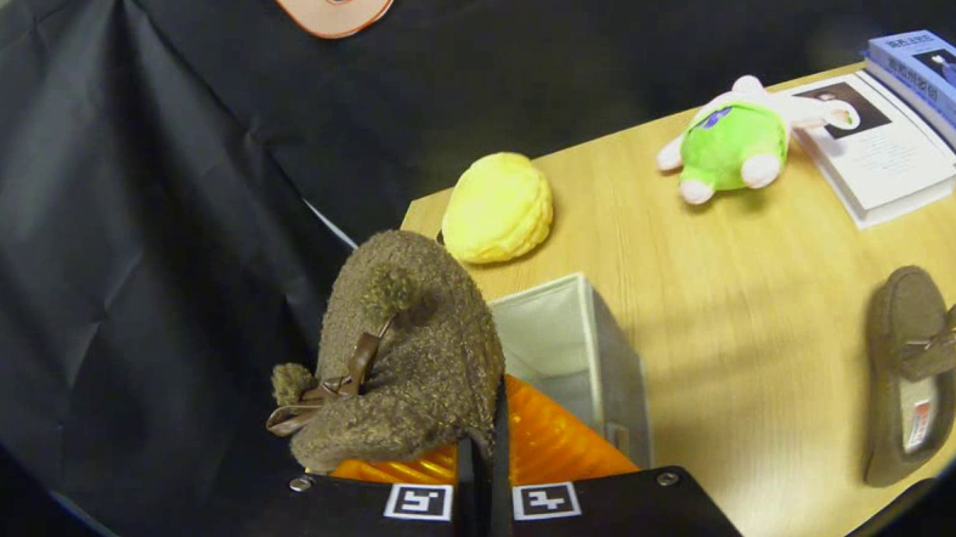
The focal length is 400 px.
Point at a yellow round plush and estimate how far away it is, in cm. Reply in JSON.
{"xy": [498, 209], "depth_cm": 48.7}
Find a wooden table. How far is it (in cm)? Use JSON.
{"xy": [753, 306], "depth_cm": 31.5}
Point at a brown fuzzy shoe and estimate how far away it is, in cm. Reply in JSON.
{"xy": [407, 355], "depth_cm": 12.2}
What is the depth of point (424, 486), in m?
0.067
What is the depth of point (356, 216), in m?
1.039
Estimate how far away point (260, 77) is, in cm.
76.9
